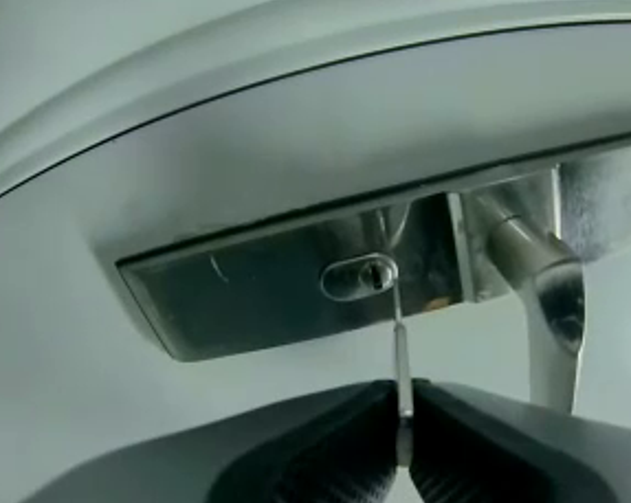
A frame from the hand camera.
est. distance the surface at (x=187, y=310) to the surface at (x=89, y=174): 0.09 m
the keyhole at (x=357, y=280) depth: 0.16 m
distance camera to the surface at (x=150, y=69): 0.13 m
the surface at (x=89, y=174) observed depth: 0.16 m
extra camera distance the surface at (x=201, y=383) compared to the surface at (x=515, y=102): 0.10 m
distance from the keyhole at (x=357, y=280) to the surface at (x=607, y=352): 0.21 m
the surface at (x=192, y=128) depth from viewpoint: 0.15 m
